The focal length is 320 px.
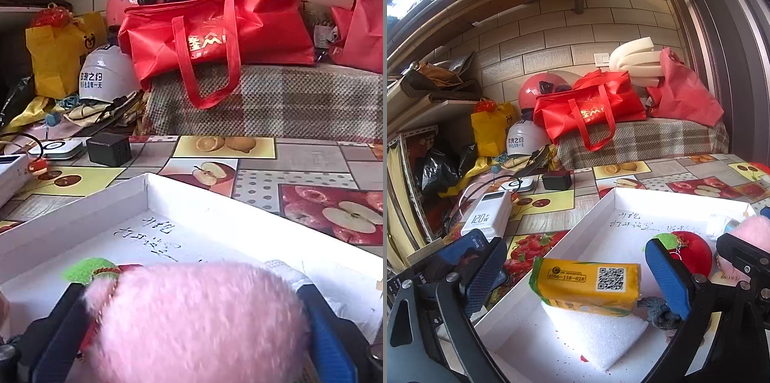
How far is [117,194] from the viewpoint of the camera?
30.5 cm

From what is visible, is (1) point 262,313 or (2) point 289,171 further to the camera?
(2) point 289,171

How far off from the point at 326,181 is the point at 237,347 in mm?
351

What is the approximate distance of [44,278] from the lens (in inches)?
9.32

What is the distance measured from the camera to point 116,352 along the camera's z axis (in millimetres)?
82

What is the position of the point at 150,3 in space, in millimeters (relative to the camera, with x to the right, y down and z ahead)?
(-101, -460, 677)

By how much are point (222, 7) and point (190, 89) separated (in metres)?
0.19

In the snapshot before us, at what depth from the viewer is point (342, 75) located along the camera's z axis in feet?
1.80

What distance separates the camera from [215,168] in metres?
0.44

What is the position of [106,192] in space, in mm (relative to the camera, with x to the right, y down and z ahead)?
(-81, 0, 297)

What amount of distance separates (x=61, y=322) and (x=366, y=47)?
0.67m

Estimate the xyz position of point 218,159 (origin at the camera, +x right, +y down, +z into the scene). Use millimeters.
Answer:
(39, -47, 465)

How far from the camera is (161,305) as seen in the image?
0.294ft

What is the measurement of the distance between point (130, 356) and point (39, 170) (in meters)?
0.45

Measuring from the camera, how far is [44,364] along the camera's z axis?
0.07m

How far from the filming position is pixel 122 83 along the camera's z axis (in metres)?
0.78

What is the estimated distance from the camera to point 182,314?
3.44 inches

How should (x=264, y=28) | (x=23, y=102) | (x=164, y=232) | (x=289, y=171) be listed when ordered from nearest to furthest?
(x=164, y=232) → (x=289, y=171) → (x=264, y=28) → (x=23, y=102)

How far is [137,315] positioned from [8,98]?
948 mm

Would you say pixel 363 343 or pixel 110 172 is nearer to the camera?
pixel 363 343

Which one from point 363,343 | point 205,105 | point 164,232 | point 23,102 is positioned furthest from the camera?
point 23,102

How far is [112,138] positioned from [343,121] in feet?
1.46

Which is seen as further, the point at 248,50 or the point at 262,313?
the point at 248,50
